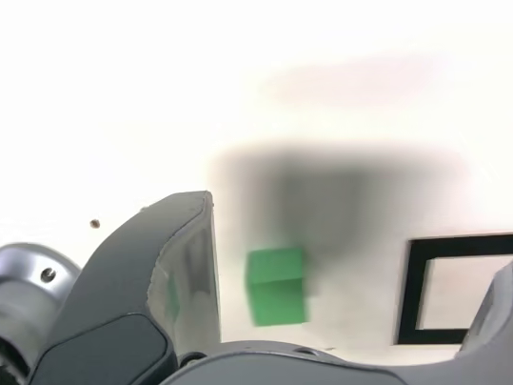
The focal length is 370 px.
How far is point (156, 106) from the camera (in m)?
0.239
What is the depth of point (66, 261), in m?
0.308
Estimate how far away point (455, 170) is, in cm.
23.2
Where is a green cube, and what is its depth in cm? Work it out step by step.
Location: (274, 271)
Edges: (274, 250), (277, 324)
Size in the image = √((277 − 274)² + (324 − 250)²) = 74 px
Physical size ≈ 5.3 cm
Distance from the camera = focal length × physical size ÷ size in the image = 370 × 5.3 ÷ 74 = 26.5 cm
